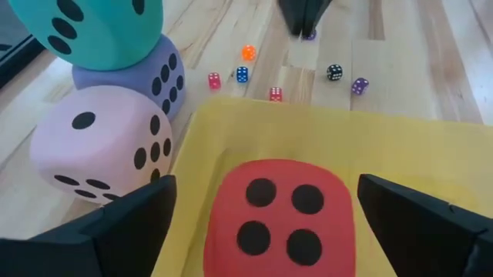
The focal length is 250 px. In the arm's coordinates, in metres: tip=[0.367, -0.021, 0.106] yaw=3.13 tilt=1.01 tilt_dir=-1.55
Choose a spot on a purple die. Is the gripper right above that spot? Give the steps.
Purple die: at (152, 77)
Where the gripper would land: (269, 252)
Offset right in the picture ≈ -0.101 m
Offset up in the picture ≈ 0.135 m
Picture right, in the arm's axes = (cos(yaw), sin(yaw)) = (cos(3.13), sin(3.13)) = (-1.000, 0.012)
Picture up, in the arm's axes = (-sin(yaw), cos(yaw)) = (-0.012, -1.000)
Move = offset right * picture right + offset up * picture up = -0.101 * (-1.000, 0.012) + 0.135 * (-0.012, -1.000) = (0.099, -0.136) m
New position = tip + move = (0.367, -0.021) + (0.099, -0.136) = (0.466, -0.157) m
Length of the move = sqrt(0.099^2 + (-0.136)^2) = 0.168 m
Lined up (within 0.02 m)? 0.168 >= 0.02, so no
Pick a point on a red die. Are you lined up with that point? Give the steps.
Red die: at (276, 91)
Where the gripper would land: (269, 252)
Offset right in the picture ≈ 0.016 m
Offset up in the picture ≈ 0.169 m
Picture right, in the arm's axes = (cos(yaw), sin(yaw)) = (cos(3.13), sin(3.13)) = (-1.000, 0.012)
Picture up, in the arm's axes = (-sin(yaw), cos(yaw)) = (-0.012, -1.000)
Move = offset right * picture right + offset up * picture up = 0.016 * (-1.000, 0.012) + 0.169 * (-0.012, -1.000) = (-0.018, -0.169) m
New position = tip + move = (0.367, -0.021) + (-0.018, -0.169) = (0.349, -0.190) m
Length of the move = sqrt((-0.018)^2 + (-0.169)^2) = 0.170 m
Lined up (within 0.02 m)? 0.170 >= 0.02, so no
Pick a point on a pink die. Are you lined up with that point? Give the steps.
Pink die: at (102, 143)
Where the gripper would land: (269, 252)
Offset right in the picture ≈ -0.116 m
Offset up in the picture ≈ 0.054 m
Picture right, in the arm's axes = (cos(yaw), sin(yaw)) = (cos(3.13), sin(3.13)) = (-1.000, 0.012)
Picture up, in the arm's axes = (-sin(yaw), cos(yaw)) = (-0.012, -1.000)
Move = offset right * picture right + offset up * picture up = -0.116 * (-1.000, 0.012) + 0.054 * (-0.012, -1.000) = (0.115, -0.055) m
New position = tip + move = (0.367, -0.021) + (0.115, -0.055) = (0.482, -0.076) m
Length of the move = sqrt(0.115^2 + (-0.055)^2) = 0.127 m
Lined up (within 0.02 m)? 0.127 >= 0.02, so no
